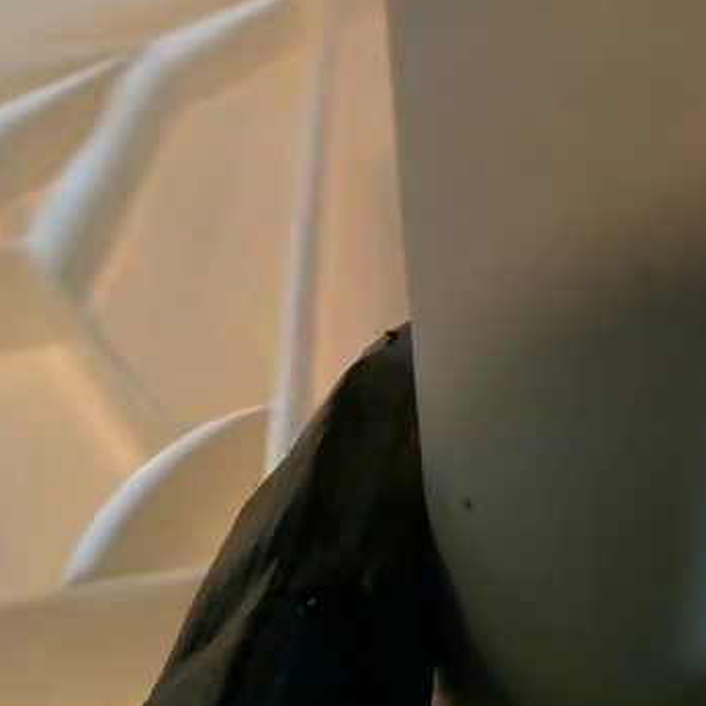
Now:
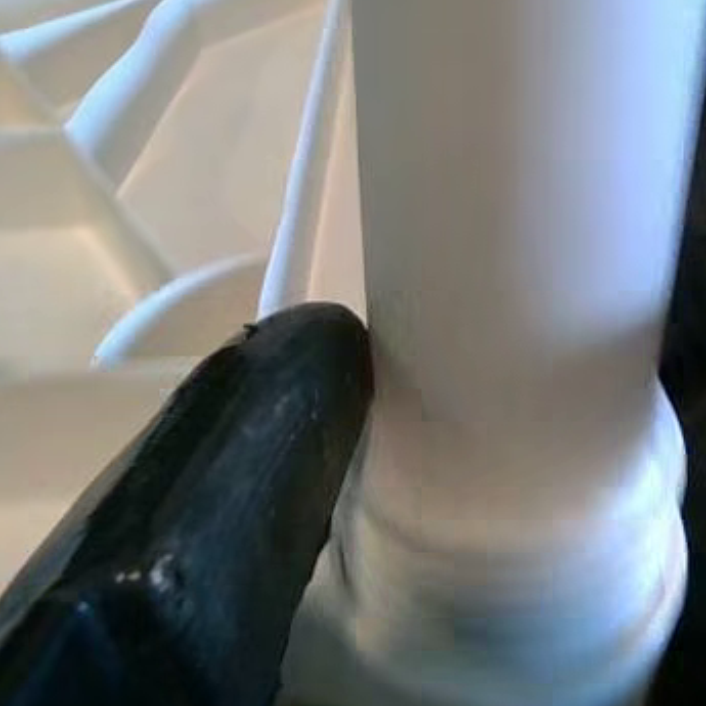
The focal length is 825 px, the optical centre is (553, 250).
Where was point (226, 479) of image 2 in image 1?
on the gripper
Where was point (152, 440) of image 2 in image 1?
on the gripper
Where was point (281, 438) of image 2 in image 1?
on the gripper
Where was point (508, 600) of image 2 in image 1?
out of view
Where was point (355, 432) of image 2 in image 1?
on the gripper
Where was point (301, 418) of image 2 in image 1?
on the gripper
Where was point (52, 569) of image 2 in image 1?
on the gripper
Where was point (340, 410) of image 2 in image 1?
on the gripper
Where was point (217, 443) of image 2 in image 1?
on the gripper
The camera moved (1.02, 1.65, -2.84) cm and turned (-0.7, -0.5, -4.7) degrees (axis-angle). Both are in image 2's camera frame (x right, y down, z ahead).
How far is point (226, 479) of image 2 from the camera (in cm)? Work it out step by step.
Same point in image 1: it moves with the camera, so can't triangulate
Depth by eye ≈ 6.5 cm
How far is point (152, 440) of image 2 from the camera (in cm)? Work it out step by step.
Same point in image 1: it moves with the camera, so can't triangulate
Depth by eye ≈ 6.7 cm
